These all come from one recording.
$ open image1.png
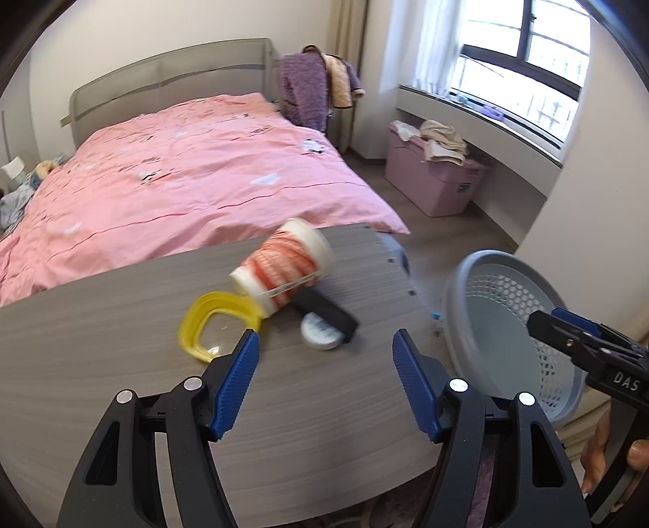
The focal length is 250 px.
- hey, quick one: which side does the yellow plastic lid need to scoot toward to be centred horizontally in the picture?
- right
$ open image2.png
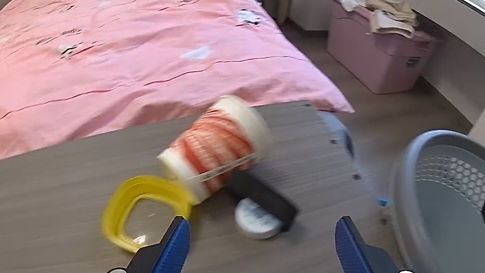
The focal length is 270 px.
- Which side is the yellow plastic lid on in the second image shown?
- left
